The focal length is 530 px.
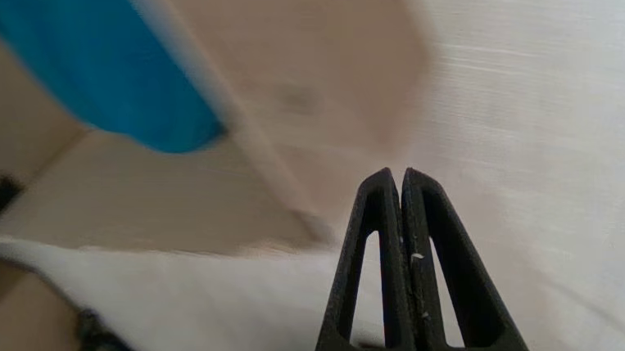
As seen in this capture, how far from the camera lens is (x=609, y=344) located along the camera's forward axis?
0.359 meters

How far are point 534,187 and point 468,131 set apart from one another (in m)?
0.052

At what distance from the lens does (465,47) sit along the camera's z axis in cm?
25.2

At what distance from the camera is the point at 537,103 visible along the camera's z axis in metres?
0.255

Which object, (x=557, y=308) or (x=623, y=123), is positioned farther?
(x=557, y=308)

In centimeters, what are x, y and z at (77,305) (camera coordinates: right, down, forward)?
(-38.7, 21.7, 89.5)

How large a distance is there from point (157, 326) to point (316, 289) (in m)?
0.399

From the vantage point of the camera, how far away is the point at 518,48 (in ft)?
0.786

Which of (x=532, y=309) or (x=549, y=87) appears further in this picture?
(x=532, y=309)

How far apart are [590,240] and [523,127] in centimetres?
9.1

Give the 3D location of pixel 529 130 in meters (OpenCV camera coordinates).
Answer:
(0.113, -0.023, 0.268)

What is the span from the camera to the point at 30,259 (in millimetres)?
836

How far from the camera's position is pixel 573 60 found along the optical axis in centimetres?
23.2

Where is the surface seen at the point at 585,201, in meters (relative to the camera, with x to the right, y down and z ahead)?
(0.152, 0.015, 0.283)

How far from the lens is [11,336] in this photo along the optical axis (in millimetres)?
813

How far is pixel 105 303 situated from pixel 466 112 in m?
0.715

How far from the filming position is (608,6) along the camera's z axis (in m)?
0.209

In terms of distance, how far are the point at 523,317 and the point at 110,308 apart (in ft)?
2.169

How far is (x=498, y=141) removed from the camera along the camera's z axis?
0.282 m

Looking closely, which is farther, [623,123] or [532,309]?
[532,309]

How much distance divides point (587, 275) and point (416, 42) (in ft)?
0.638
